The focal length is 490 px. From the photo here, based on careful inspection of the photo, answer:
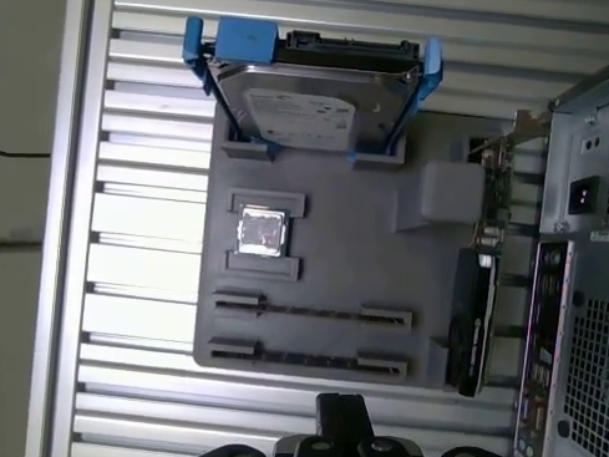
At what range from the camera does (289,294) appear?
368mm

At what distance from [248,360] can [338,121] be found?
17.9 cm

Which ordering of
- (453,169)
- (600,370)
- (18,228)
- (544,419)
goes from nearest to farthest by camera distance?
(453,169)
(600,370)
(544,419)
(18,228)

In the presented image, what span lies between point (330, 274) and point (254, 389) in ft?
0.348

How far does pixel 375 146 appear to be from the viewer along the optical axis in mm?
339

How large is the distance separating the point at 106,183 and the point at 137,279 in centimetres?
7.9

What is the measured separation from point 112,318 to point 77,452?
110 millimetres

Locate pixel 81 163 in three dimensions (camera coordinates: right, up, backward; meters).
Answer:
(-0.172, 0.050, -0.383)

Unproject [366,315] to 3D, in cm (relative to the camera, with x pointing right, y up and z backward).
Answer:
(4.5, -6.4, -35.7)

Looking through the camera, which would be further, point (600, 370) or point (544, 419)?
point (544, 419)

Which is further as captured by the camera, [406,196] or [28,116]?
[28,116]

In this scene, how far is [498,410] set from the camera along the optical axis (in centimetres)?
36.8

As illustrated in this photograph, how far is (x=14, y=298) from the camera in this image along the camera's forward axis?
3.938 feet

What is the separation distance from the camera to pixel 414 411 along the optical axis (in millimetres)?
368

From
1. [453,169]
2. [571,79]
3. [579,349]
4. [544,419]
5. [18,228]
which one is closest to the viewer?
[453,169]

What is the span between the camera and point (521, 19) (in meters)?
0.381

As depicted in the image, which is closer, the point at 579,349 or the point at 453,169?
the point at 453,169

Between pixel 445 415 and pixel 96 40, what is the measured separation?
1.295ft

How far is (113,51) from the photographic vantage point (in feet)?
1.271

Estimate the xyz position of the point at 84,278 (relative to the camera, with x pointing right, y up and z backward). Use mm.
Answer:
(-171, -39, -380)

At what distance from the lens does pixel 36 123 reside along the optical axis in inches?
48.40

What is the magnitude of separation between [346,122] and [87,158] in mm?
212

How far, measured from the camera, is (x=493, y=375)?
370mm
